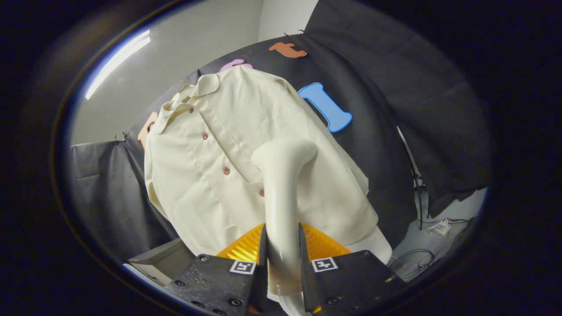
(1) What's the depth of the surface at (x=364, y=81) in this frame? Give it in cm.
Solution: 58.3 cm
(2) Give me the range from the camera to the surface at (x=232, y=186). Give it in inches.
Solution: 9.3 in
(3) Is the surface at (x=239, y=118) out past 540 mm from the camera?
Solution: no
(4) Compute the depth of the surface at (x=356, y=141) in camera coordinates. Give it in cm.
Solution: 57.9 cm
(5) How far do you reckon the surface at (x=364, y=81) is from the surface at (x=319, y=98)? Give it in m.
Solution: 0.324 m
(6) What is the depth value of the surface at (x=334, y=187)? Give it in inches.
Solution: 8.9 in
